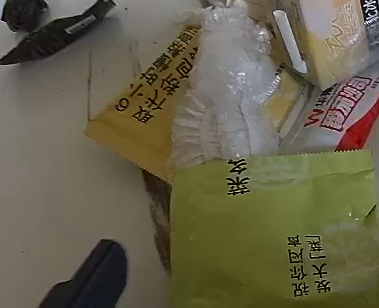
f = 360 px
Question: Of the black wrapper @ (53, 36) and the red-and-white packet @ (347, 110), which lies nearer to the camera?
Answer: The red-and-white packet.

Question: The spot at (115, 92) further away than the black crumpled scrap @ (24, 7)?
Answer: No.

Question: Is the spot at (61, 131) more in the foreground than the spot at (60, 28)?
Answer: Yes.

